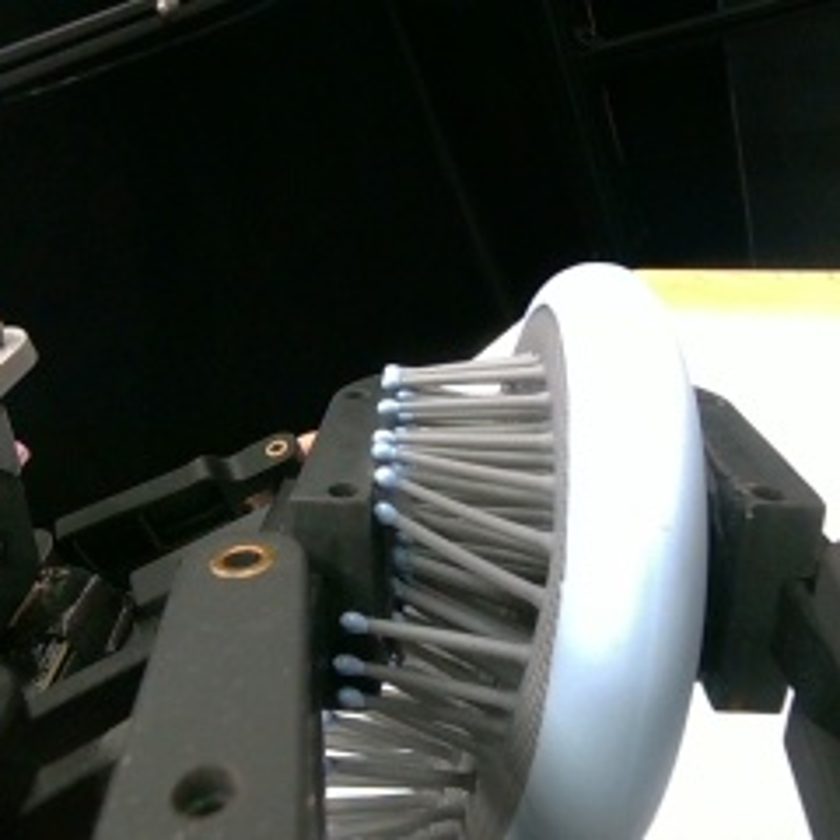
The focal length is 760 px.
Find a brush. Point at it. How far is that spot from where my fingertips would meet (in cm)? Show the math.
Where the fingertips would meet: at (524, 464), depth ≈ 11.2 cm
Brush: at (512, 736), depth ≈ 7.6 cm
Ahead = object depth - fingertip depth = 7.6 - 11.2 = -3.6 cm
Right of the fingertips ≈ -0.4 cm
Down from the fingertips ≈ 2.5 cm
Distance = √(ahead² + right² + down²) = √((-3.6)² + (-0.4)² + 2.5²) = 4.4 cm
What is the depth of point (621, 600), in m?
0.069
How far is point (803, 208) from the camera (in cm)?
146.3
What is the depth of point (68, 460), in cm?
107.2
